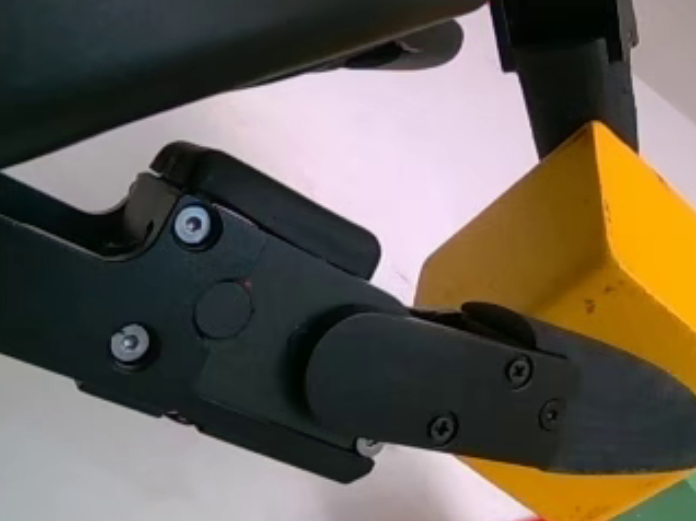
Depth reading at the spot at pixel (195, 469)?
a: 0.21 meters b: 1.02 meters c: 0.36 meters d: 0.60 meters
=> a
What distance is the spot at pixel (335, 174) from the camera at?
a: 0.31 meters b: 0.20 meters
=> a
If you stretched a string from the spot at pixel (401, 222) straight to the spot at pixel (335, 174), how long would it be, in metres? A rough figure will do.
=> 0.03 meters.
